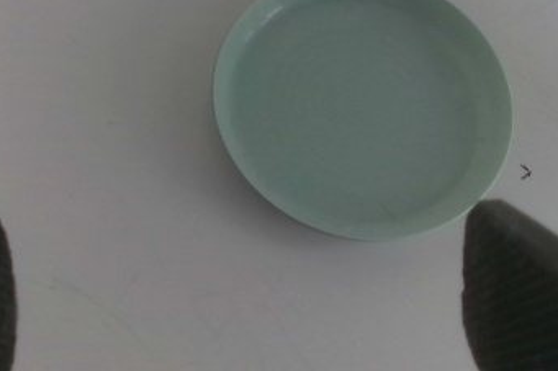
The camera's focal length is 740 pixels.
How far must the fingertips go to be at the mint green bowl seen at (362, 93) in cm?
38.1
